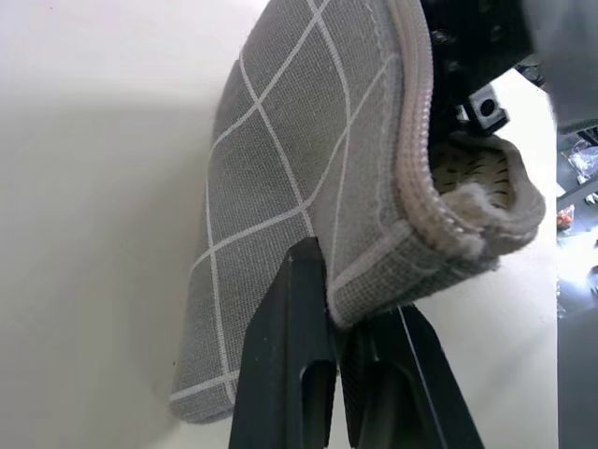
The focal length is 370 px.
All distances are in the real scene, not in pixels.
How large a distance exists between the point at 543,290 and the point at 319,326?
24.2 centimetres

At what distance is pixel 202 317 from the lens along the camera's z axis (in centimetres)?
11.5

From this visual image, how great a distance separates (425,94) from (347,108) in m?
0.027

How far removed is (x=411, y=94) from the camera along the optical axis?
6.2cm

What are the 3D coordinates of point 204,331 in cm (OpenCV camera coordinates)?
(-2.9, 3.2, 11.2)

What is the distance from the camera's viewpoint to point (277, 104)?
0.369ft

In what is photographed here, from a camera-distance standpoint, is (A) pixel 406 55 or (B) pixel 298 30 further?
(B) pixel 298 30

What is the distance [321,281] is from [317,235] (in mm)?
25

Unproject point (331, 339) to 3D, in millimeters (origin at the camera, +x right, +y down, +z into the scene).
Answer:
(6, 19, 61)

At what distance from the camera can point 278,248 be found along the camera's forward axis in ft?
0.348

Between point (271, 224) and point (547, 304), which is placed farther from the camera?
point (547, 304)

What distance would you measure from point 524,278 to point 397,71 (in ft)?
0.742

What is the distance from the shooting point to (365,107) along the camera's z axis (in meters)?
0.073

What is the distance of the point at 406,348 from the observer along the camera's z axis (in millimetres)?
60

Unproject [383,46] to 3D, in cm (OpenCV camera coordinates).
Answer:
(1.7, -3.5, 7.1)

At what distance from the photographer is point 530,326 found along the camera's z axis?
0.216 m

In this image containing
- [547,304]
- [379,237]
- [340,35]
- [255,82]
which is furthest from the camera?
[547,304]

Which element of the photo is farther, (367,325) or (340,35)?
(340,35)

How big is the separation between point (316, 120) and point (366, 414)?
0.074m

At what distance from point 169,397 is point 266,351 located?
68mm

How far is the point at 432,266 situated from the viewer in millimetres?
54

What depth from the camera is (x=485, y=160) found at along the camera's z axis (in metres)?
0.088

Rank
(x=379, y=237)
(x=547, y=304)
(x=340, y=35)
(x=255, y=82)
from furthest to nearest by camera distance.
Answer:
(x=547, y=304)
(x=255, y=82)
(x=340, y=35)
(x=379, y=237)
